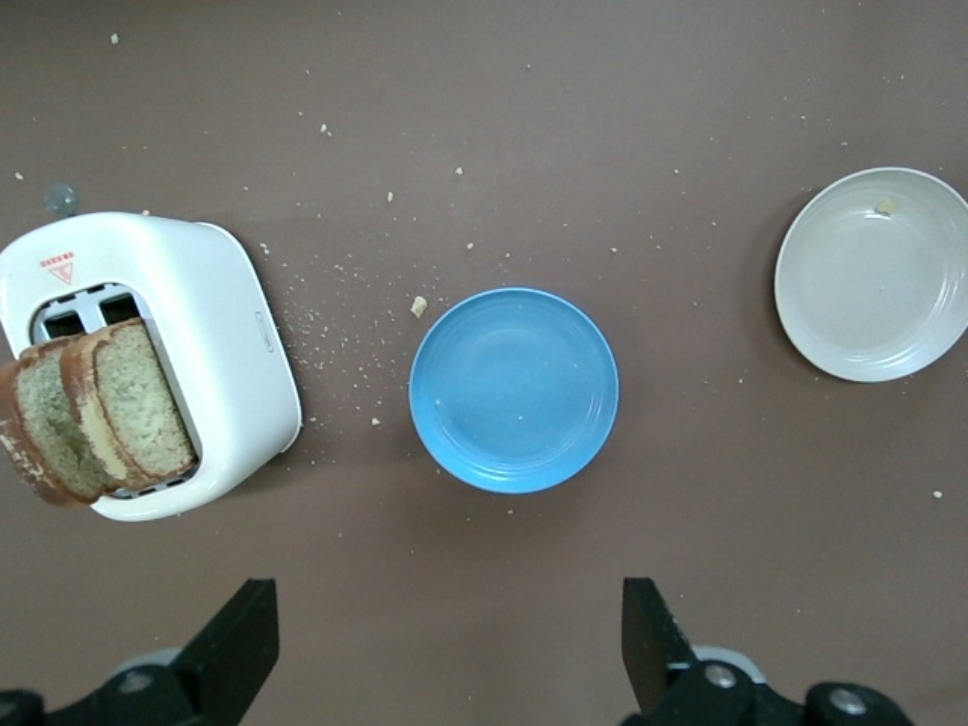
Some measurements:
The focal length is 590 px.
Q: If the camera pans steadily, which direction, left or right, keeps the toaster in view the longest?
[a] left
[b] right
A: [a] left
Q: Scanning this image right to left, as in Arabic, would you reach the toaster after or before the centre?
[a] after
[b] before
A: [a] after
